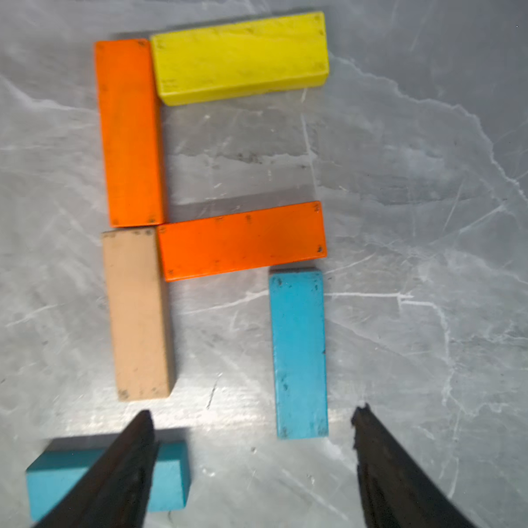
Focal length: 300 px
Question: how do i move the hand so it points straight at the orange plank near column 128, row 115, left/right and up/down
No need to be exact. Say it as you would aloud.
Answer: Left by seven centimetres / up by eight centimetres.

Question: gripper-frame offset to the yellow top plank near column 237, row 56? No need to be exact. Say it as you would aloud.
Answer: Left by one centimetre / up by eleven centimetres / forward by twelve centimetres.

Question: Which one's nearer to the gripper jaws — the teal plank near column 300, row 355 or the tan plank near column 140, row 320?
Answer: The teal plank.

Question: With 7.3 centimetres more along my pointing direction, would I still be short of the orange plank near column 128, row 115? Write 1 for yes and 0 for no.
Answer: 1

